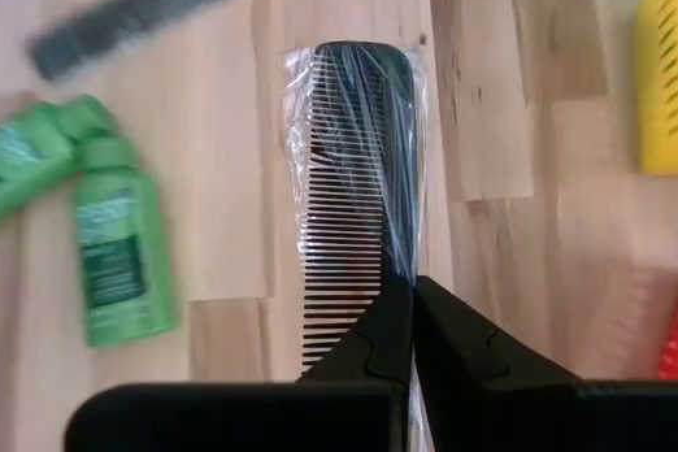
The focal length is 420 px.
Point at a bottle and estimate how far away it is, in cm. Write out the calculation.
Position in the image: (121, 233)
Edges: (105, 137), (133, 337)
Apparent span = √((133 − 105)² + (337 − 137)²) = 202 px
Physical span ≈ 10.0 cm
Depth = focal length × physical span ÷ apparent span = 420 × 10.0 ÷ 202 = 20.8 cm
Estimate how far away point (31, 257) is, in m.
0.221
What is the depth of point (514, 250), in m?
0.217
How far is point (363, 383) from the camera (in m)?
0.035
